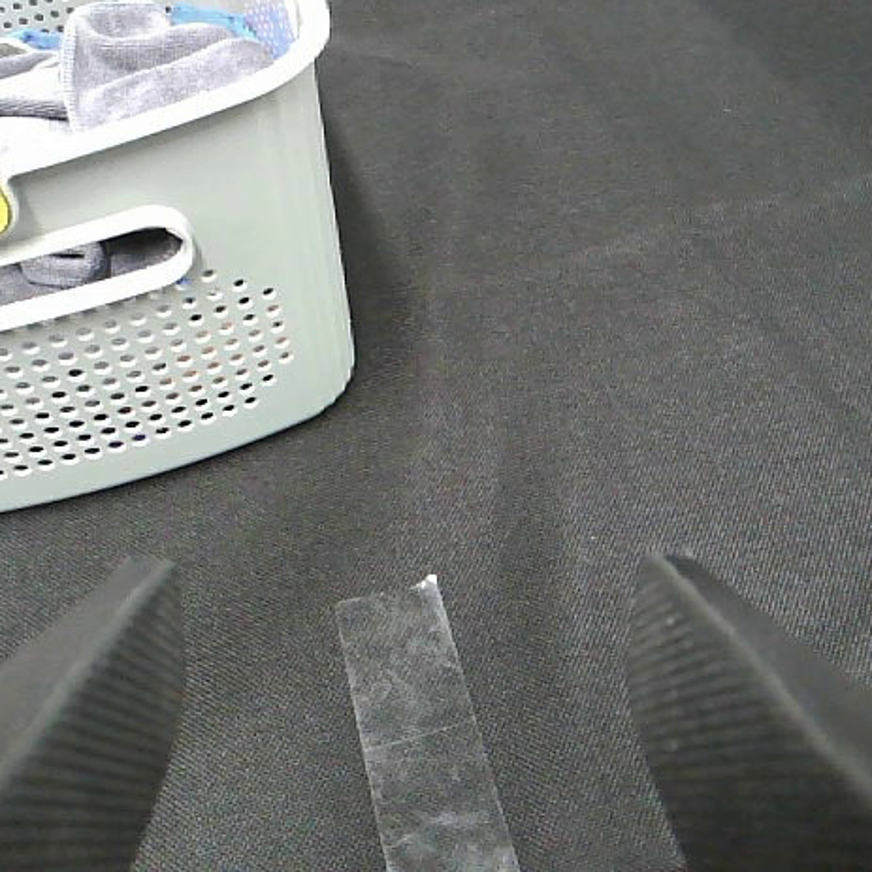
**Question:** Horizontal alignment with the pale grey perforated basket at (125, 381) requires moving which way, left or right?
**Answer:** left

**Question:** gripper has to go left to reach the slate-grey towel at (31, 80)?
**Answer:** yes

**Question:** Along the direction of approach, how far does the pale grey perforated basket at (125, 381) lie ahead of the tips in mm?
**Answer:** 258 mm

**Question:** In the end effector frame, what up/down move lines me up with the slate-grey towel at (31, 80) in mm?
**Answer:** up 46 mm

